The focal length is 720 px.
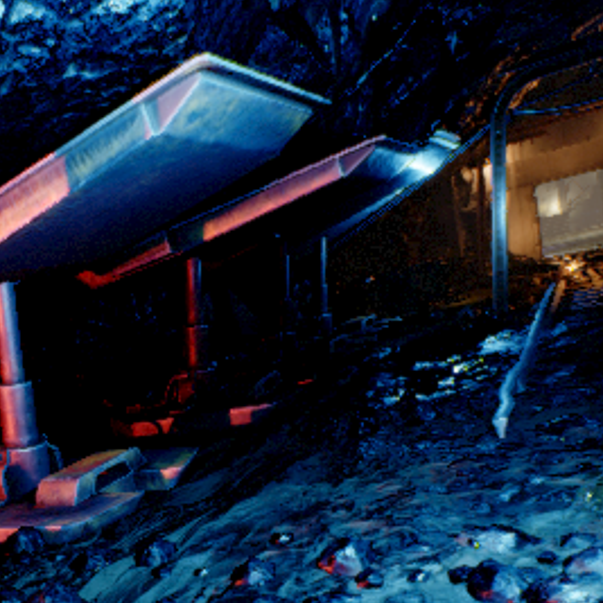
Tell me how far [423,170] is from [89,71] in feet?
22.5

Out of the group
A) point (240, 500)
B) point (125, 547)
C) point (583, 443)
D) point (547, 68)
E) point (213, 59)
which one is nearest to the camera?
point (213, 59)

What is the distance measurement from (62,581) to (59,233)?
2018 millimetres

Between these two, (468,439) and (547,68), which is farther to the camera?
(547,68)

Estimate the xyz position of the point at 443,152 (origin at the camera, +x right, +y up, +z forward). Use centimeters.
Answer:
(155, 164, 979)

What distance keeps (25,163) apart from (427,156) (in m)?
6.13

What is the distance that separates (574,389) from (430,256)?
16.6 m

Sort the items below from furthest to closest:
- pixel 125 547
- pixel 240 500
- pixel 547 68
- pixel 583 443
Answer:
pixel 547 68 → pixel 583 443 → pixel 240 500 → pixel 125 547

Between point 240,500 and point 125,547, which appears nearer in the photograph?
point 125,547

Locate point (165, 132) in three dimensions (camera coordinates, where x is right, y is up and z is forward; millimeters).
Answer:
(-651, 759, 3515)

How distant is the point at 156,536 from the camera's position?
3805 mm

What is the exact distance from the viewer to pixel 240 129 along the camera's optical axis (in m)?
4.18

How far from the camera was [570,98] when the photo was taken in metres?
23.7

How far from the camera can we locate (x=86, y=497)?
14.4 ft

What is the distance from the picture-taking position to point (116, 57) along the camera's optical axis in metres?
3.28

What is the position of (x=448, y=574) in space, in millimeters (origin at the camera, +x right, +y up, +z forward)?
(593, -1129, 3010)

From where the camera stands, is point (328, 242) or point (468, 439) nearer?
point (468, 439)

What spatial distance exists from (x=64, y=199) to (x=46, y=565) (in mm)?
1925

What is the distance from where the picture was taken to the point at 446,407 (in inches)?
236

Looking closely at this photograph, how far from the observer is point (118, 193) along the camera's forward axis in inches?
158

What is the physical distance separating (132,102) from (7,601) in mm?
2350

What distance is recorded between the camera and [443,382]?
7.35 meters

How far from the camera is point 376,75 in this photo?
683 centimetres
